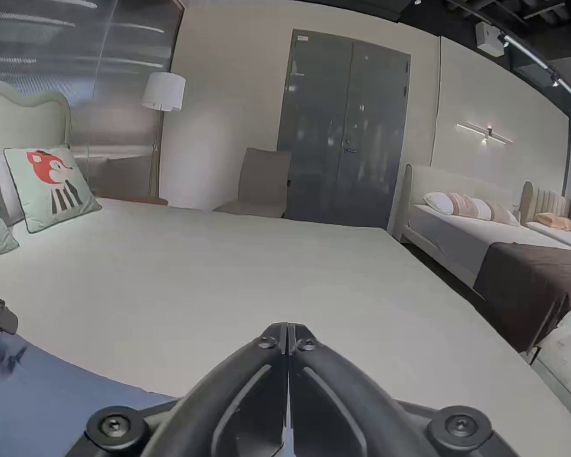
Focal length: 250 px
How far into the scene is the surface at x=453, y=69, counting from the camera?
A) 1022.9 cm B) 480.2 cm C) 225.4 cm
C) 225.4 cm

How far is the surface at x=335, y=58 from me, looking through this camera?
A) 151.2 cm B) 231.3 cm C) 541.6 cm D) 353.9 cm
B) 231.3 cm

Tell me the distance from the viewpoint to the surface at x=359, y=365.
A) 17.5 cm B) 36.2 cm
B) 36.2 cm

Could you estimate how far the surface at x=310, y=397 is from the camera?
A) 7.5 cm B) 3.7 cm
A) 7.5 cm

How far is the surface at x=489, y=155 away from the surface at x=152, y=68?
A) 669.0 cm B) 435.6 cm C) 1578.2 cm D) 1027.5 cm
B) 435.6 cm

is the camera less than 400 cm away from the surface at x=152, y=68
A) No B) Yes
B) Yes

